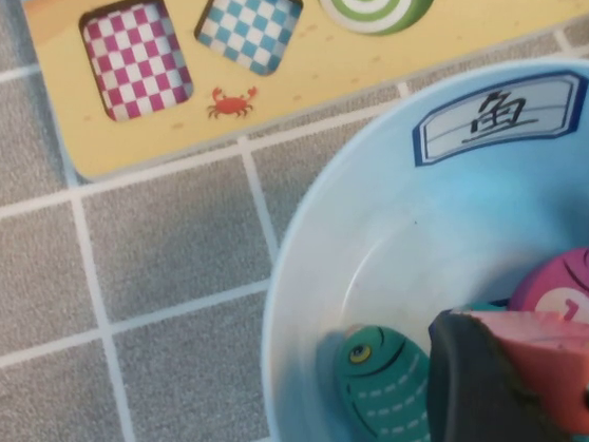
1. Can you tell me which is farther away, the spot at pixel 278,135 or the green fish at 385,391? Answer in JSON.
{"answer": "spot at pixel 278,135"}
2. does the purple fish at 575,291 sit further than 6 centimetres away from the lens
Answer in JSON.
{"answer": true}
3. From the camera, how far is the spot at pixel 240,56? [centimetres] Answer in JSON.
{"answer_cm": 18.3}
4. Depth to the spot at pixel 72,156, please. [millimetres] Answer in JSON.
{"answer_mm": 174}
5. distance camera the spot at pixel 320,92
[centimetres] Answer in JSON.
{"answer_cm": 17.9}
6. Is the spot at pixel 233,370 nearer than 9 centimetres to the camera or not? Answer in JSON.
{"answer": false}
